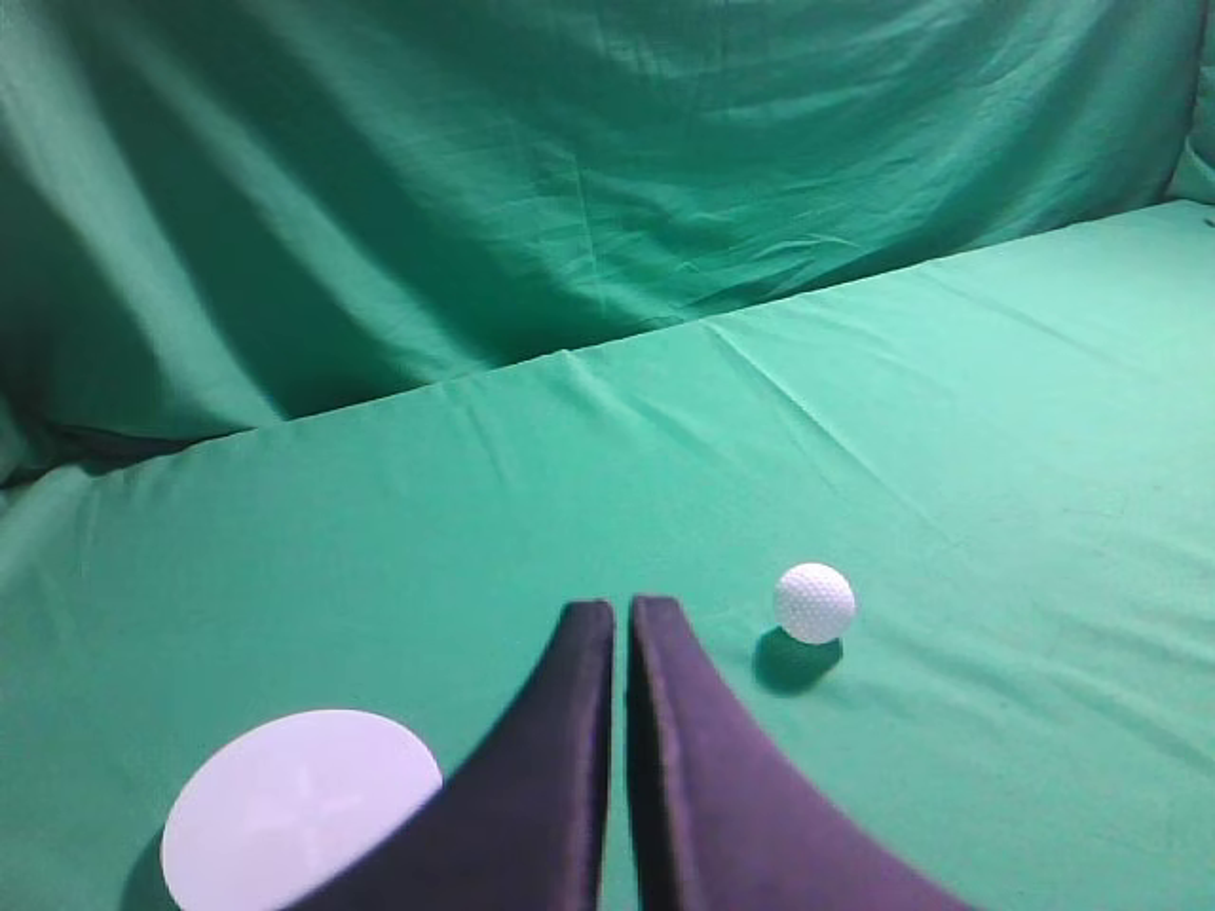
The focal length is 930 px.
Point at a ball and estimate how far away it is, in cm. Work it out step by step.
Position in the image: (817, 602)
Edge pixels: (775, 603), (855, 603)
Size in pixels = 855 - 775 = 80 px
Actual size ≈ 3.9 cm
Distance = focal length × actual size / size in pixels = 930 × 3.9 / 80 = 45.3 cm
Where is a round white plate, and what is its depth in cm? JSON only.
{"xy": [310, 788], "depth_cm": 42.6}
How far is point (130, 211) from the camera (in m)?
0.658
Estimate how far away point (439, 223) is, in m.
0.750
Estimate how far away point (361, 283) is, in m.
0.751
